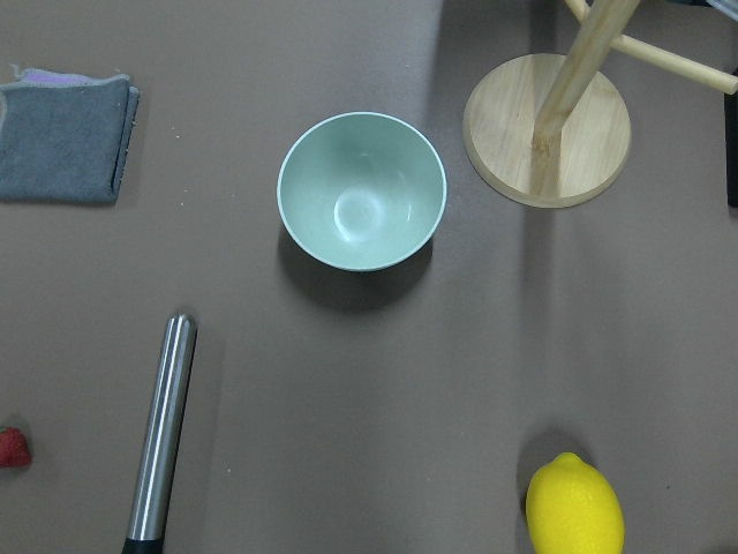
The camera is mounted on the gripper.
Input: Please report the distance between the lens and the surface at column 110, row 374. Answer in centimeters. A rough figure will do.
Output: 45 cm
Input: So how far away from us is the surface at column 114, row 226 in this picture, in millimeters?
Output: 479 mm
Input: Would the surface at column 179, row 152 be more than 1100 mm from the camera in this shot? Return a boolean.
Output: false
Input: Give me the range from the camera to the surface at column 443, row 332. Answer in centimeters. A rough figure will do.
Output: 45 cm
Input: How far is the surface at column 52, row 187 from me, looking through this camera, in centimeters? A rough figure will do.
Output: 48 cm
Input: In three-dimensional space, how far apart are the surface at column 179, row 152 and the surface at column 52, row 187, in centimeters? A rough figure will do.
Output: 12 cm
